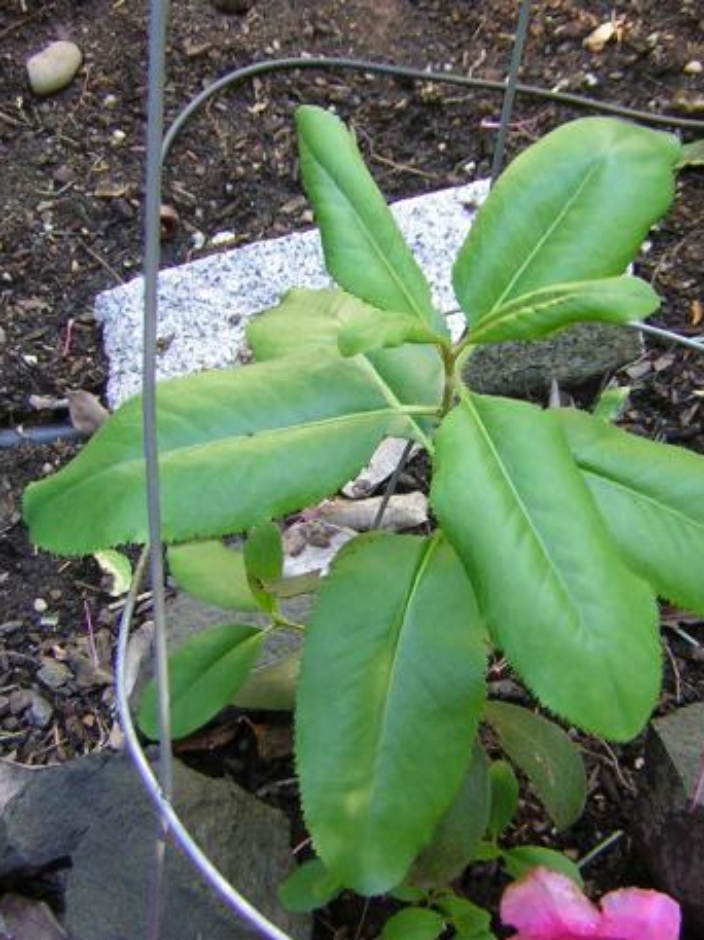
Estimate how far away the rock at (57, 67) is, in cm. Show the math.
Opposite edges: (25, 64), (82, 64)
Physical size ≈ 3.8 cm
Size in pixels = 82 - 25 = 57 px
Focal length ≈ 1370 px
Depth = focal length · physical size / size in pixels = 1370 · 3.8 / 57 = 91.3 cm
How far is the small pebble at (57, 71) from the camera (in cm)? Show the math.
Opposite edges: (25, 64), (82, 64)
Physical size ≈ 3.8 cm
Size in pixels = 82 - 25 = 57 px
Depth = focal length · physical size / size in pixels = 1370 · 3.8 / 57 = 91.3 cm
